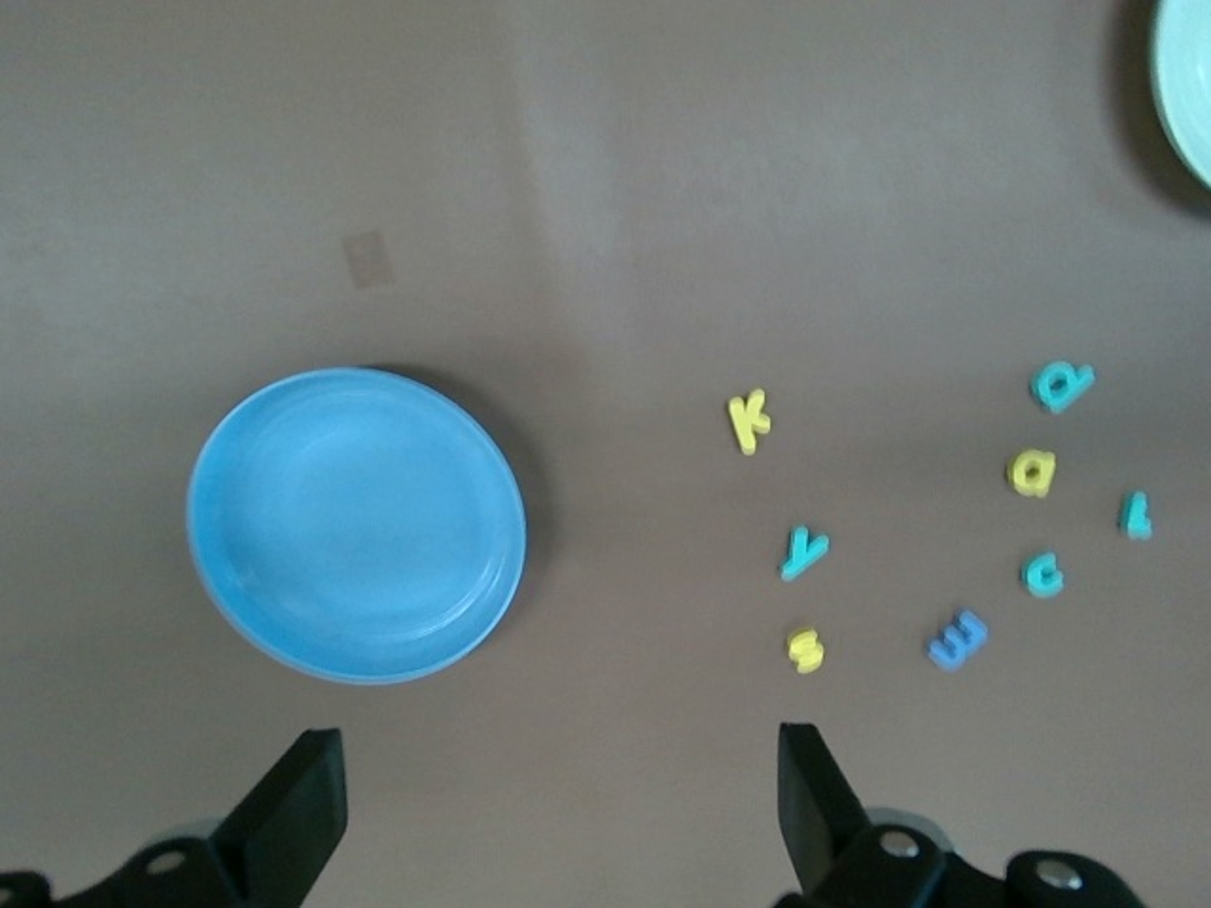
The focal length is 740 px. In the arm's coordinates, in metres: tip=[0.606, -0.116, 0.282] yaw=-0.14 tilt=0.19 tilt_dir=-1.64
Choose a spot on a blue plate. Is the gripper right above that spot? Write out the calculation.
Blue plate: pixel (360, 519)
Going straight down, the gripper lands at: (586, 433)
Error right in the image ≈ -0.141 m
Error up in the image ≈ -0.048 m
Image right, in the arm's axes = (cos(yaw), sin(yaw)) = (cos(-0.14), sin(-0.14)) = (0.990, -0.140)
Image up, in the arm's axes = (-sin(yaw), cos(yaw)) = (0.140, 0.990)
Move = error right × image right + error up × image up = -0.141 × (0.990, -0.140) + (-0.048) × (0.140, 0.990) = (-0.146, -0.028) m
New position = tip + move = (0.606, -0.116) + (-0.146, -0.028) = (0.460, -0.144) m
Length of the move = √((-0.146)² + (-0.028)²) = 0.149 m
Lined up (within 0.02 m)? 0.149 ≥ 0.02, so no
